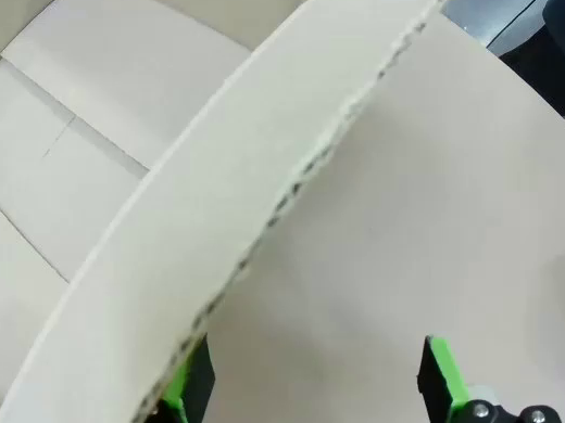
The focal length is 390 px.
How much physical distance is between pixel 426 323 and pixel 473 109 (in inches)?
7.25

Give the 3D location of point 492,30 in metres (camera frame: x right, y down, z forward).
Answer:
(0.949, -0.846, 1.457)

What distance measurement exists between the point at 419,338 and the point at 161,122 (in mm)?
242

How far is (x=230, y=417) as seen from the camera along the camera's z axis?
23.0 centimetres

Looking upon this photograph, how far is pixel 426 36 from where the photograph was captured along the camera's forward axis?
31.0cm

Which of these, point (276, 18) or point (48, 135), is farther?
point (48, 135)

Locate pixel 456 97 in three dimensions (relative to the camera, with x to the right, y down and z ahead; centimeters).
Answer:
(14.7, -9.9, 29.7)

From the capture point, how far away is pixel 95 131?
266 mm

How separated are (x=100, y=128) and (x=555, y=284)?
1.273 feet

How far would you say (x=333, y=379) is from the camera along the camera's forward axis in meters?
0.24

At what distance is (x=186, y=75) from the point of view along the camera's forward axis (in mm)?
280

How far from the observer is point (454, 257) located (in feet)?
0.87

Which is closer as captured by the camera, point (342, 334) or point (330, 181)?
point (342, 334)

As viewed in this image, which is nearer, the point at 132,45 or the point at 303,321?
the point at 303,321

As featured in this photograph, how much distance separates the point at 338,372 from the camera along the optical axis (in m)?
0.24

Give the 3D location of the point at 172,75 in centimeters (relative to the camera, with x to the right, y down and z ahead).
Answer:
(-8.5, -10.6, 27.9)

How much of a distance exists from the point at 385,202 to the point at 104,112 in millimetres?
220

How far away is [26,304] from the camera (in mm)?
234

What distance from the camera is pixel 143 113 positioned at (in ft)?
0.89

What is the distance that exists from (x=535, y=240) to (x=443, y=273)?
9.6 centimetres

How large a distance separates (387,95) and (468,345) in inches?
7.96
